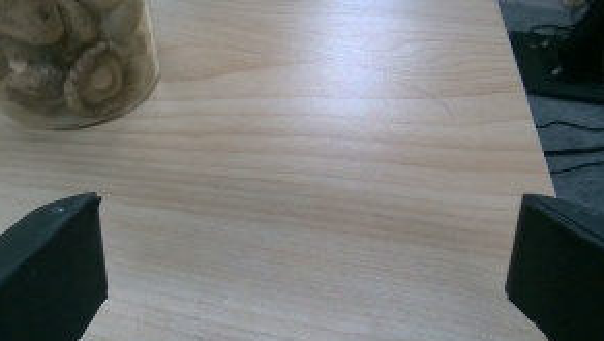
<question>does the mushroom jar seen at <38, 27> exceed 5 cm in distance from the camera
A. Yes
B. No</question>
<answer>A. Yes</answer>
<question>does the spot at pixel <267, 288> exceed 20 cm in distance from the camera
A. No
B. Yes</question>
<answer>A. No</answer>
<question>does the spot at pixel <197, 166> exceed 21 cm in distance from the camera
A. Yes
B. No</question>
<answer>B. No</answer>
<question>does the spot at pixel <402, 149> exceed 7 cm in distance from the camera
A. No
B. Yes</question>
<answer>B. Yes</answer>
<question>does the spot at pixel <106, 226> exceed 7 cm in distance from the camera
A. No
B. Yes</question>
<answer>B. Yes</answer>
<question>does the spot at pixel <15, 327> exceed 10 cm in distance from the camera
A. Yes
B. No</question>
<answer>B. No</answer>
